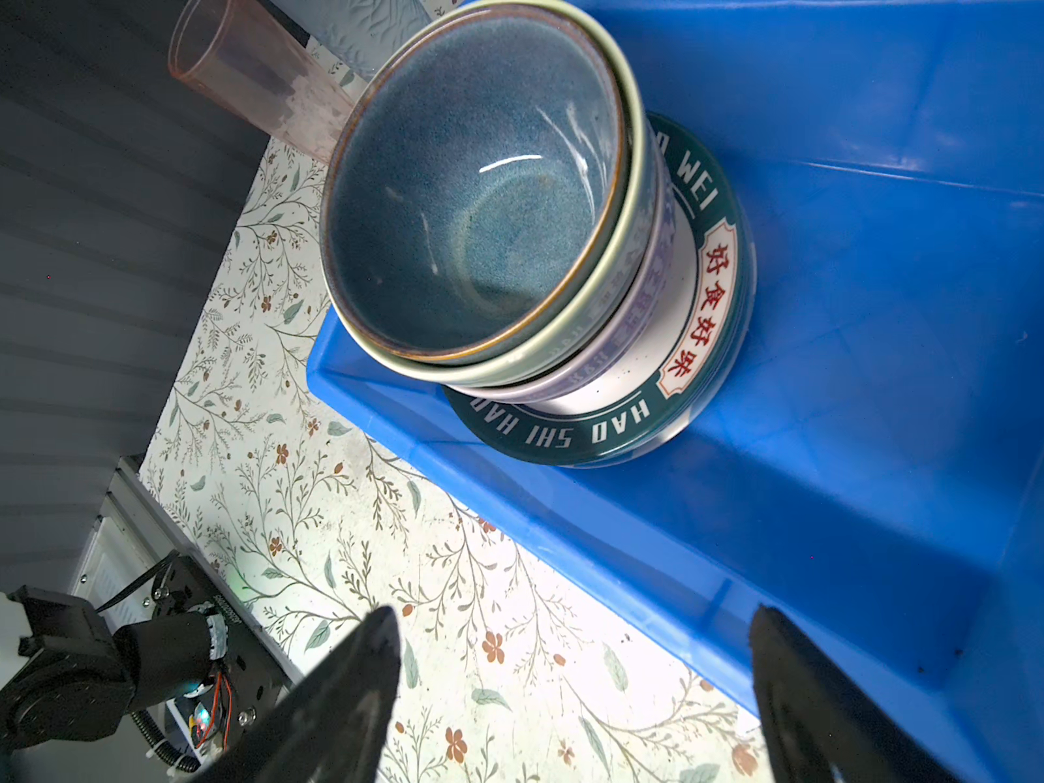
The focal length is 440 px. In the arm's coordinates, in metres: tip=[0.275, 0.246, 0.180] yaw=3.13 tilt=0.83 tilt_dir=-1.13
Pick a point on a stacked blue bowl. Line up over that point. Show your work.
Stacked blue bowl: at (461, 203)
Going straight down, the gripper lands at: (670, 575)
Offset right in the image ≈ -0.100 m
Offset up in the image ≈ 0.175 m
Image right, in the arm's axes = (cos(yaw), sin(yaw)) = (cos(3.13), sin(3.13)) = (-1.000, 0.012)
Image up, in the arm's axes = (-sin(yaw), cos(yaw)) = (-0.012, -1.000)
Move = offset right * image right + offset up * image up = -0.100 * (-1.000, 0.012) + 0.175 * (-0.012, -1.000) = (0.098, -0.176) m
Target = tip + move = (0.275, 0.246) + (0.098, -0.176) = (0.373, 0.070) m
Length of the move = sqrt(0.098^2 + (-0.176)^2) = 0.201 m
Lined up already (within 0.02 m)? 0.201 >= 0.02, so no
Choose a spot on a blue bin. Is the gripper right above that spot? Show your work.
Blue bin: at (924, 305)
Going straight down, the gripper lands at: (670, 575)
Offset right in the image ≈ 0.116 m
Offset up in the image ≈ 0.113 m
Image right, in the arm's axes = (cos(yaw), sin(yaw)) = (cos(3.13), sin(3.13)) = (-1.000, 0.012)
Image up, in the arm's axes = (-sin(yaw), cos(yaw)) = (-0.012, -1.000)
Move = offset right * image right + offset up * image up = 0.116 * (-1.000, 0.012) + 0.113 * (-0.012, -1.000) = (-0.117, -0.112) m
Target = tip + move = (0.275, 0.246) + (-0.117, -0.112) = (0.158, 0.134) m
Length of the move = sqrt((-0.117)^2 + (-0.112)^2) = 0.162 m
Lined up (within 0.02 m)? 0.162 >= 0.02, so no
